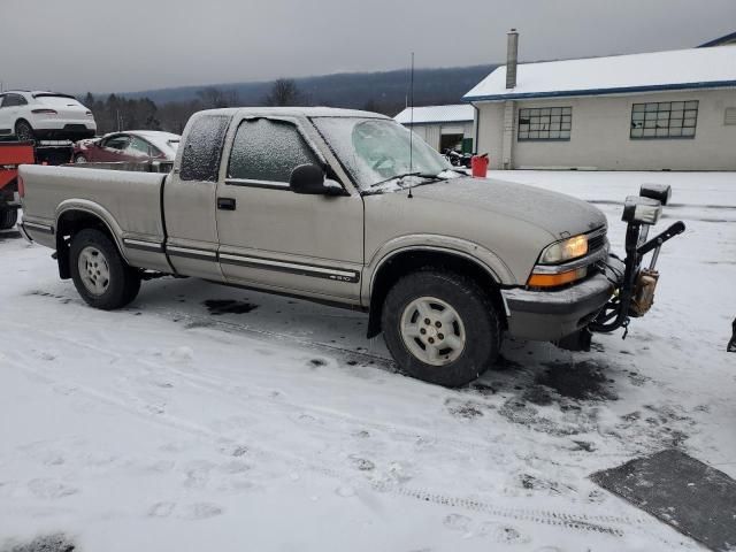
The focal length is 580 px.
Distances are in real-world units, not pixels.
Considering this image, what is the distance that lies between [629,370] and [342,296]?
2.25 metres

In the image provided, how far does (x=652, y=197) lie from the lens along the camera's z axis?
4086 millimetres

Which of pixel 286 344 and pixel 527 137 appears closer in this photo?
pixel 286 344

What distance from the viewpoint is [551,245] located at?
11.7 ft

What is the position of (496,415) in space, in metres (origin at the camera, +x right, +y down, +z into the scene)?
(0.82, 0.89, 3.67)

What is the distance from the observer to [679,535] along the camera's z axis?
8.55 ft

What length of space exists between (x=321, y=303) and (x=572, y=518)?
2.45m

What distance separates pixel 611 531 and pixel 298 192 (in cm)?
284

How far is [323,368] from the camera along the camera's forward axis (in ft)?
14.3

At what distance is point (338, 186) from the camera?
4.16 metres

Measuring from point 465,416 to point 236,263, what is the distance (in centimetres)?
227

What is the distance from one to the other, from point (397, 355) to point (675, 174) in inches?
864

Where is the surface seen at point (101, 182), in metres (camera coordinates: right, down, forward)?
(-2.52, -0.89, 5.47)

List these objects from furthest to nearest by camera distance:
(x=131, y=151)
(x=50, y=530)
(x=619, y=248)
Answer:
(x=131, y=151) > (x=619, y=248) > (x=50, y=530)

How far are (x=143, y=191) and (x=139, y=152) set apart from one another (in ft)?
29.3

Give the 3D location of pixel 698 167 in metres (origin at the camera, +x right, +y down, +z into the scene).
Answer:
(13.24, -4.35, 23.11)

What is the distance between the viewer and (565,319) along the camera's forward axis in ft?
11.8

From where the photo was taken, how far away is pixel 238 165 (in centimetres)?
469

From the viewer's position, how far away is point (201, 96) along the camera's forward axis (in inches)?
2386

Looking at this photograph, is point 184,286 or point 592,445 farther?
point 184,286

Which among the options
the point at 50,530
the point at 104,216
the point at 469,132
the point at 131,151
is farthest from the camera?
the point at 469,132

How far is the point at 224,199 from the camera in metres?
4.70

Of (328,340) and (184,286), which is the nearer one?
(328,340)
